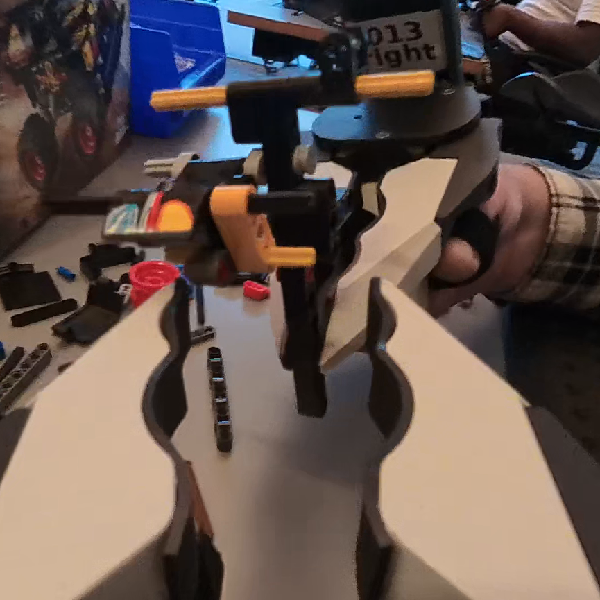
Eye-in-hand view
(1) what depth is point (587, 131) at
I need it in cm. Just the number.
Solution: 64.7
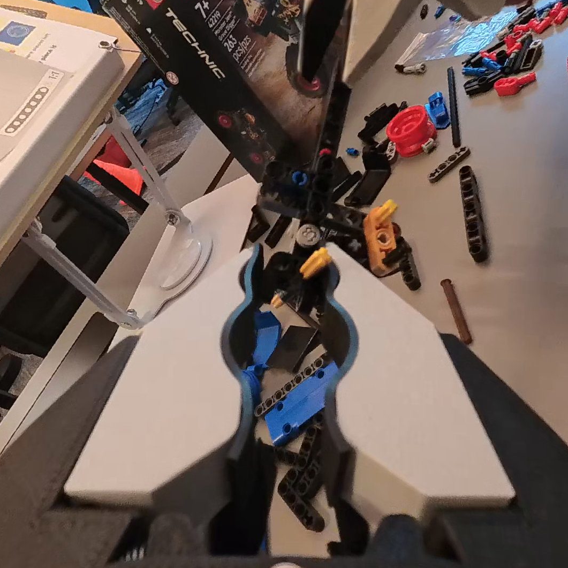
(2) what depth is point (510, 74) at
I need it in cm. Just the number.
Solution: 29.8
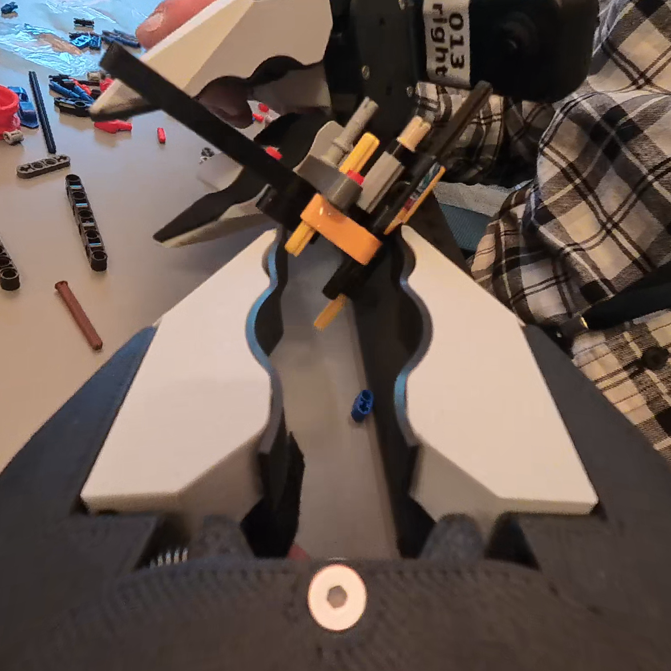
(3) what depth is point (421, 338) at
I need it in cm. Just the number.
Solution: 9.7
